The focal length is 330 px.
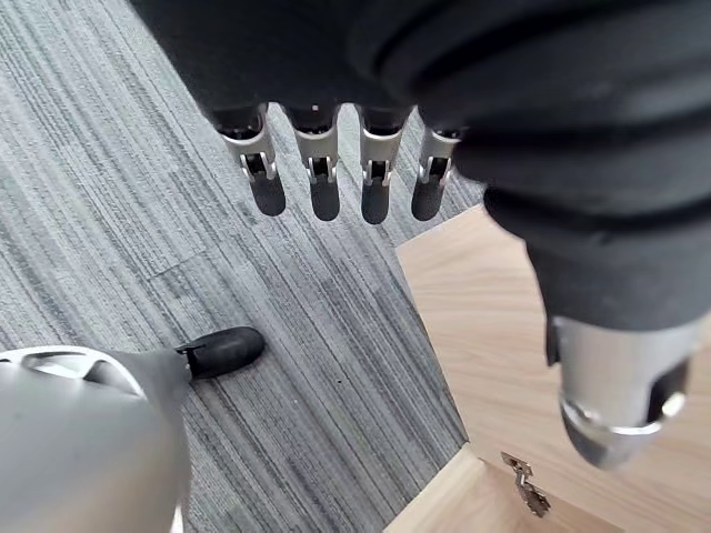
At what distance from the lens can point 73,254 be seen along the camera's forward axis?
0.503 metres

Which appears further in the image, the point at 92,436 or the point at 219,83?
the point at 92,436

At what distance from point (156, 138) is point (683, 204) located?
27.26 inches

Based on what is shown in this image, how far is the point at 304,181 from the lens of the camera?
2.130 feet

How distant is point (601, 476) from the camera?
391 mm

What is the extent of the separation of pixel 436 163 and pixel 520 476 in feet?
1.941

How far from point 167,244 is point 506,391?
0.574 meters

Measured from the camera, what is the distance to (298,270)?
0.620 m

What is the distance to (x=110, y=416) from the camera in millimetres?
191

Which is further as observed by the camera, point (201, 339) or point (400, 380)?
point (400, 380)

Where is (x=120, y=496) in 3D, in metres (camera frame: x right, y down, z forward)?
(-0.113, 0.102, 0.155)

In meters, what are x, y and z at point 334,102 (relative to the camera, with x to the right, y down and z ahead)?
(-0.006, -0.034, 0.067)

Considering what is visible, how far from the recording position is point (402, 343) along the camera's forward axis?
67.2 cm

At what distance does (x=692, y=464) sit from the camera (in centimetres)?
29.4

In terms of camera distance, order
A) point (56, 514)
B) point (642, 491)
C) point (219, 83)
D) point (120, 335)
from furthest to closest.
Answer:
point (120, 335)
point (642, 491)
point (56, 514)
point (219, 83)

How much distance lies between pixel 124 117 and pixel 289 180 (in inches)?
10.91

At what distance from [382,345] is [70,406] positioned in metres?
0.514

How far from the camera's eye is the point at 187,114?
1.937 ft

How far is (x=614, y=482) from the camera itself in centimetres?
37.5

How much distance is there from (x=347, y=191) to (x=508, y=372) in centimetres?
43.8

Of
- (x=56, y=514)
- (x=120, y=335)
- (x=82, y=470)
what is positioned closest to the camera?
(x=56, y=514)

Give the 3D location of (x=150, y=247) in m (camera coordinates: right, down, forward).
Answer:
(-0.344, -0.046, 0.540)
